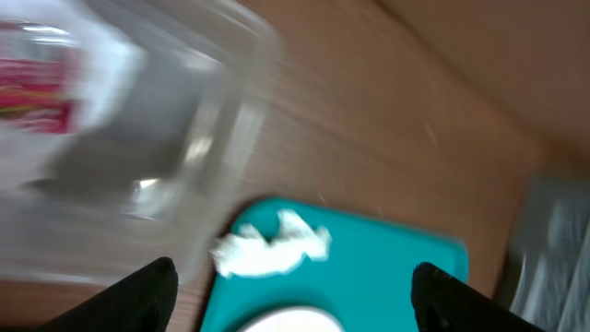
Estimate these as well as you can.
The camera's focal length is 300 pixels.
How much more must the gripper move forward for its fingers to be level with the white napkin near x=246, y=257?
That'd be 15.2cm.
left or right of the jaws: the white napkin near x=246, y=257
Hmm, left.
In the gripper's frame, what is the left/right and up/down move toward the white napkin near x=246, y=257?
Move 4.8cm to the left and 13.5cm down.
